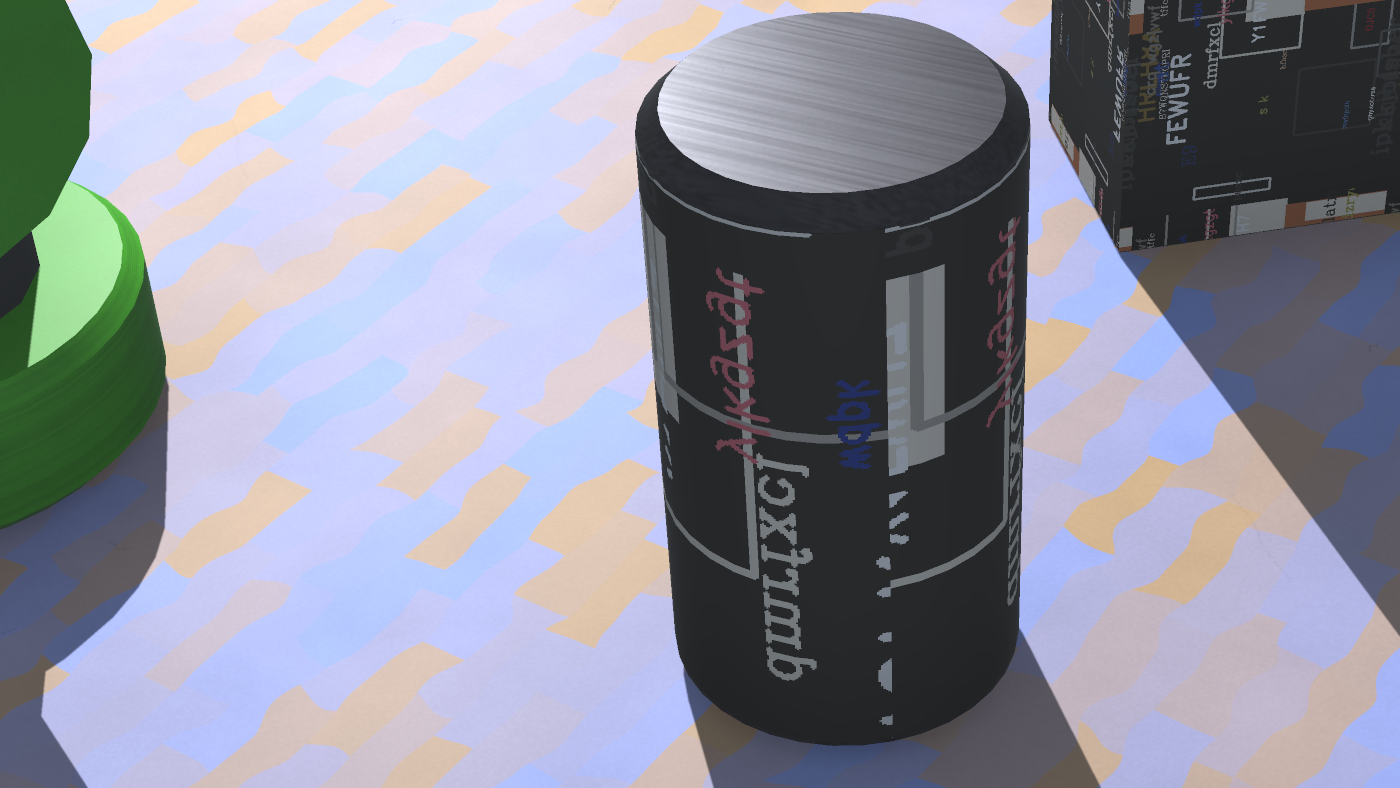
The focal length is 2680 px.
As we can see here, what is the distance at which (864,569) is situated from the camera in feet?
1.529

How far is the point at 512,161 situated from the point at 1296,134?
0.626 feet

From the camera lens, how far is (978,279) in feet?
1.442

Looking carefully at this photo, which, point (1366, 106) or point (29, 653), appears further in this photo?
point (1366, 106)

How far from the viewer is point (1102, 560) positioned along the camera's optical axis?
53.5 centimetres

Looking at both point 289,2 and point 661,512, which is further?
point 289,2

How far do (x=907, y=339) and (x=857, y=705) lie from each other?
0.265 ft

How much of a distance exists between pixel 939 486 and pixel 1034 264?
0.168m

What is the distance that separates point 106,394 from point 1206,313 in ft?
0.791

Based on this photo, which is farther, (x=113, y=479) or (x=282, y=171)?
(x=282, y=171)

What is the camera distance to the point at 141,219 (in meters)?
0.654

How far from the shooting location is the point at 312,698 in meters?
0.516

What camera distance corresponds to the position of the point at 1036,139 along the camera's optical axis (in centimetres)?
66.1

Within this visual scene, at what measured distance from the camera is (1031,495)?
55.2 cm

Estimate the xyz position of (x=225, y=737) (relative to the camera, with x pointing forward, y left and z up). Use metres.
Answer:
(0.508, 0.090, -0.065)

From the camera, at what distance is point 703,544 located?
47.8 cm

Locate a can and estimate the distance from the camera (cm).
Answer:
(839, 369), 44.0 cm

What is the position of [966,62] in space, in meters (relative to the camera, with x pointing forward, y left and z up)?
(0.453, -0.045, 0.056)
